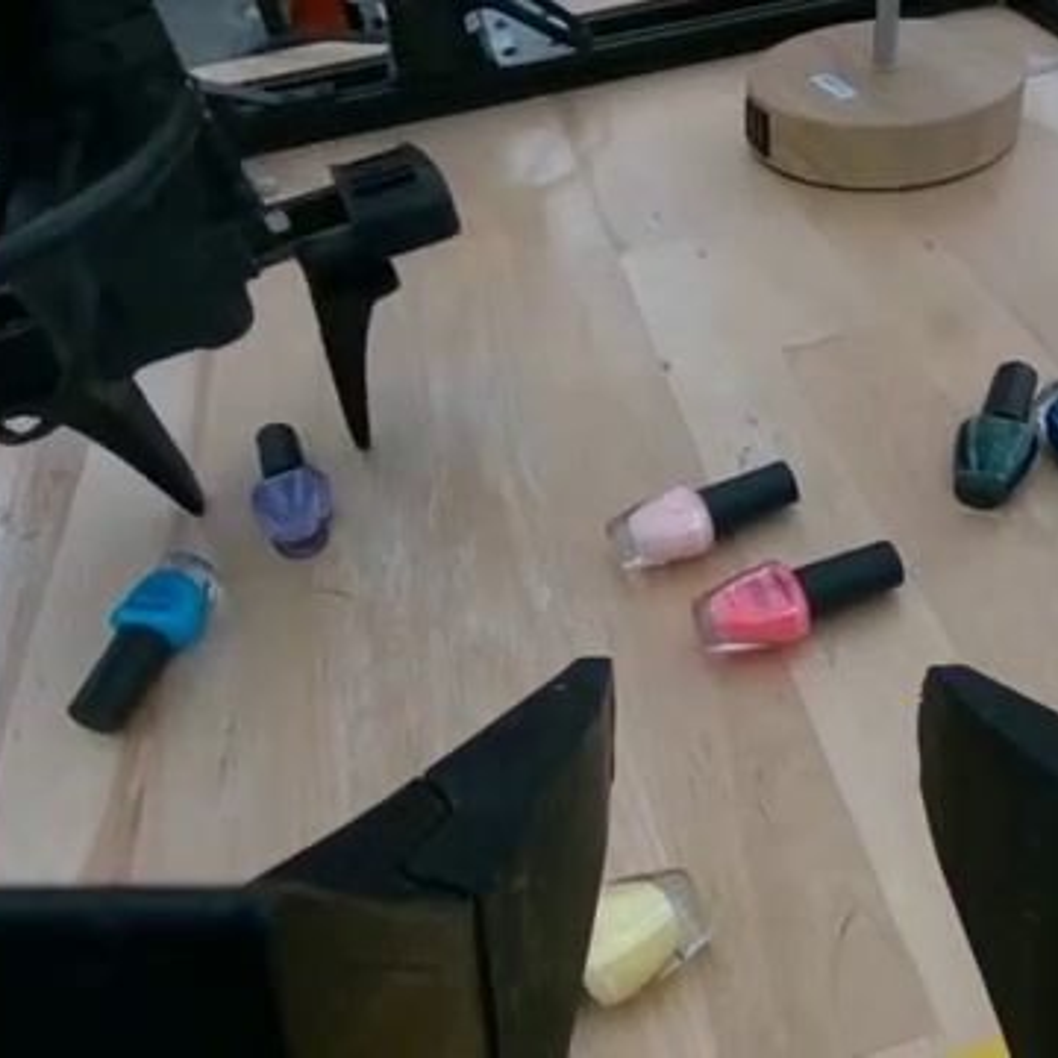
### Splitting the picture with one vertical line so the pale pink bottle located at (x=674, y=527) and the purple bottle located at (x=295, y=489) land on different sides, which side gets the purple bottle located at (x=295, y=489): right or left?
[A] left
[B] right
A

### Which side, right or left, should the arm veer to deliberately nudge the coral pink bottle located at (x=765, y=606)?
[A] right
[B] left
A

### If I exchange the positions of the purple bottle located at (x=295, y=489) and the pale pink bottle located at (x=674, y=527), which way does the purple bottle located at (x=295, y=489) travel in this photo, right or left?
[A] right
[B] left
A

### If this photo were placed immediately to the left of another photo, would the coral pink bottle located at (x=765, y=606) be closer to the join than to this photo's outer edge?
[A] yes
[B] no
A

